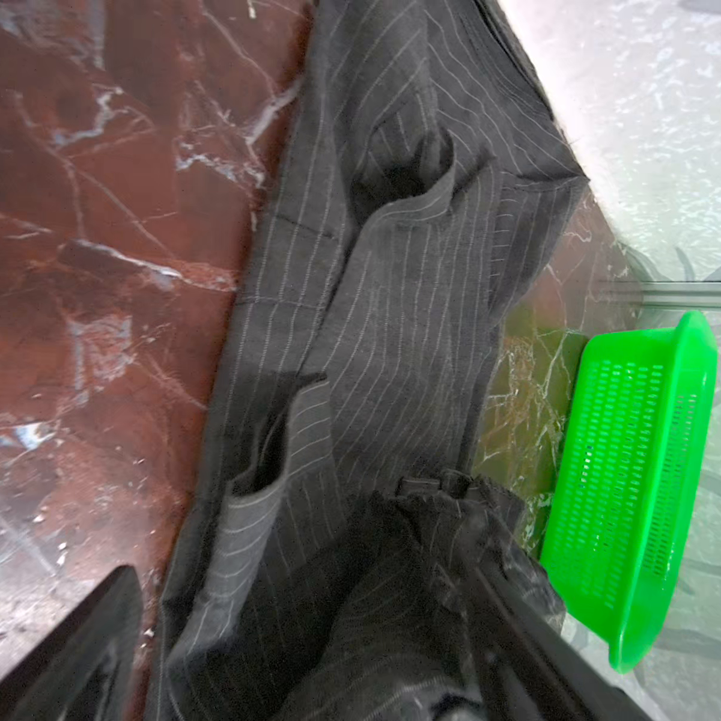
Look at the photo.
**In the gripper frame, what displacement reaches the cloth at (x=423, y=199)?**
7.0 cm to the right, 6.1 cm up, 17.6 cm forward

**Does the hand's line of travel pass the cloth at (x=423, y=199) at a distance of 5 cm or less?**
Nope

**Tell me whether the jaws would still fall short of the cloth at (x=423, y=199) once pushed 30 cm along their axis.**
Nope

